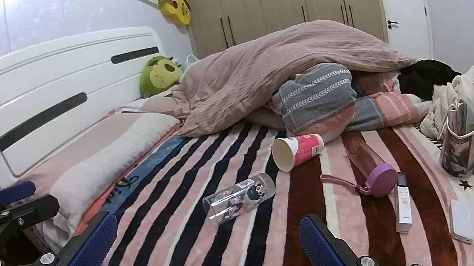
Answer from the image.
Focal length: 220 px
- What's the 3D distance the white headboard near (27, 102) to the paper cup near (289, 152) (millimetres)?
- 995 millimeters
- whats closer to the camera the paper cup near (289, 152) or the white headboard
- the paper cup
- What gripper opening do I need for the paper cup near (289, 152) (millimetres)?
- 64 millimeters
